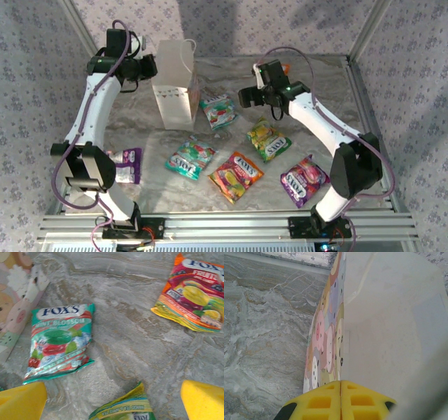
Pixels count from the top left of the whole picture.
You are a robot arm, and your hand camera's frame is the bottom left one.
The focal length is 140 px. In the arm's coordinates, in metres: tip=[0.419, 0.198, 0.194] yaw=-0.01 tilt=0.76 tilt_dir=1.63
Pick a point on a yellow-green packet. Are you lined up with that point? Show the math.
Yellow-green packet: pixel (122, 411)
Where the gripper would land if lowered vertically: (120, 383)
Offset right in the picture ~ 0.002 m
Offset up in the picture ~ -0.042 m
Picture right, in the arm's axes = (cos(yaw), sin(yaw)) = (cos(-0.01), sin(-0.01)) = (1.000, -0.010)
Picture up, in the arm's axes = (-sin(yaw), cos(yaw)) = (0.010, 1.000)
Move = offset right * picture right + offset up * picture up = 0.002 * (1.000, -0.010) + (-0.042) * (0.010, 1.000) = (0.002, -0.042) m
Goal = tip + move = (0.419, 0.198) + (0.002, -0.042) = (0.421, 0.156) m
Distance to move = sqrt(0.002**2 + (-0.042)**2) = 0.042 m
Lined up (within 0.02 m)? 0.042 >= 0.02, so no
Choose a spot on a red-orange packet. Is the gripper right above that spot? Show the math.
Red-orange packet: pixel (192, 297)
Where the gripper would land if lowered vertically: (120, 383)
Offset right in the picture ~ 0.143 m
Offset up in the picture ~ 0.150 m
Picture right, in the arm's axes = (cos(yaw), sin(yaw)) = (cos(-0.01), sin(-0.01)) = (1.000, -0.010)
Picture up, in the arm's axes = (-sin(yaw), cos(yaw)) = (0.010, 1.000)
Move = offset right * picture right + offset up * picture up = 0.143 * (1.000, -0.010) + 0.150 * (0.010, 1.000) = (0.144, 0.149) m
Goal = tip + move = (0.419, 0.198) + (0.144, 0.149) = (0.563, 0.347) m
Distance to move = sqrt(0.144**2 + 0.149**2) = 0.207 m
Lined up (within 0.02 m)? 0.207 >= 0.02, so no
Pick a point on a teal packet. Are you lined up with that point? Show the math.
Teal packet: pixel (59, 341)
Where the gripper would land if lowered vertically: (120, 383)
Offset right in the picture ~ -0.107 m
Offset up in the picture ~ 0.075 m
Picture right, in the arm's axes = (cos(yaw), sin(yaw)) = (cos(-0.01), sin(-0.01)) = (1.000, -0.010)
Picture up, in the arm's axes = (-sin(yaw), cos(yaw)) = (0.010, 1.000)
Move = offset right * picture right + offset up * picture up = -0.107 * (1.000, -0.010) + 0.075 * (0.010, 1.000) = (-0.106, 0.076) m
Goal = tip + move = (0.419, 0.198) + (-0.106, 0.076) = (0.313, 0.274) m
Distance to move = sqrt((-0.106)**2 + 0.076**2) = 0.130 m
Lined up (within 0.02 m)? 0.130 >= 0.02, so no
